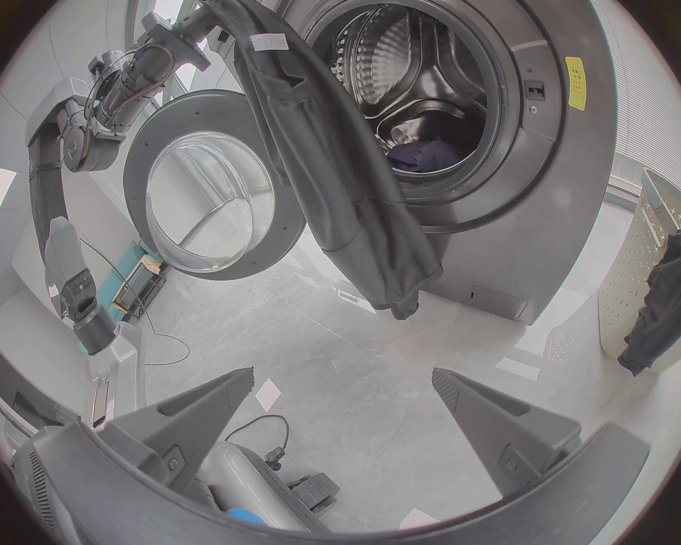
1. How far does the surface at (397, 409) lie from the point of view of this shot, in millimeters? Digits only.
361
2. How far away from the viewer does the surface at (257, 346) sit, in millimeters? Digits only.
652
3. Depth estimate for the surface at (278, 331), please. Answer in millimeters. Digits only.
657
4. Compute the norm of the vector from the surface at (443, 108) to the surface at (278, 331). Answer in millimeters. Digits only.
836
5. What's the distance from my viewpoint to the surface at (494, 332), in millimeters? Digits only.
367
